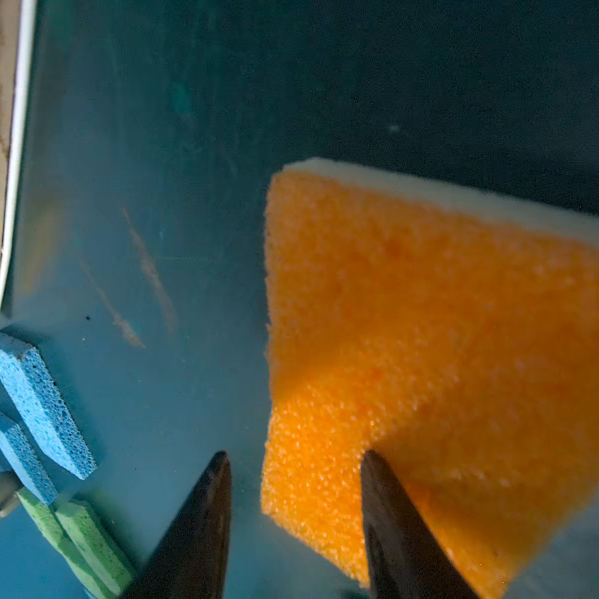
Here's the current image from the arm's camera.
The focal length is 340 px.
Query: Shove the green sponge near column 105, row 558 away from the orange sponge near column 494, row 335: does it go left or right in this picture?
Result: left
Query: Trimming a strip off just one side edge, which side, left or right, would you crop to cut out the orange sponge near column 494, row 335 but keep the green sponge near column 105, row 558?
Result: right
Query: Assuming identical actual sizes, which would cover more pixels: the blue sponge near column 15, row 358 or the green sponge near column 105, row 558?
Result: the blue sponge
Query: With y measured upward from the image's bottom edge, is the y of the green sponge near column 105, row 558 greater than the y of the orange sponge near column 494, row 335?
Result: no
